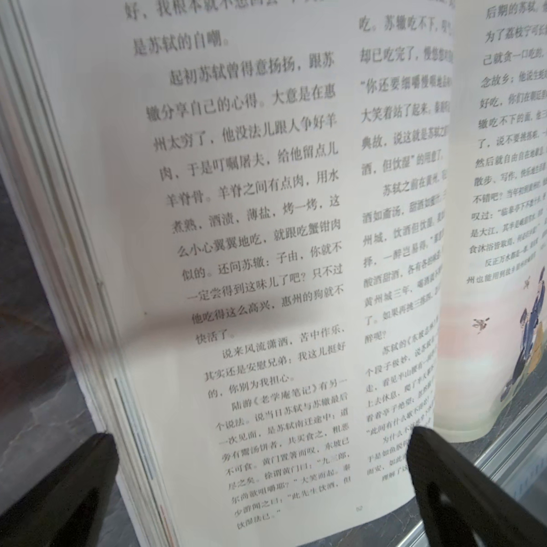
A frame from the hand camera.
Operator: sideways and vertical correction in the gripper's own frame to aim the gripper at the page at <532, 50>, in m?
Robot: right: 0.117 m, then up: 0.108 m
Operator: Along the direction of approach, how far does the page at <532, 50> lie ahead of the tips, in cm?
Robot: 9.7 cm
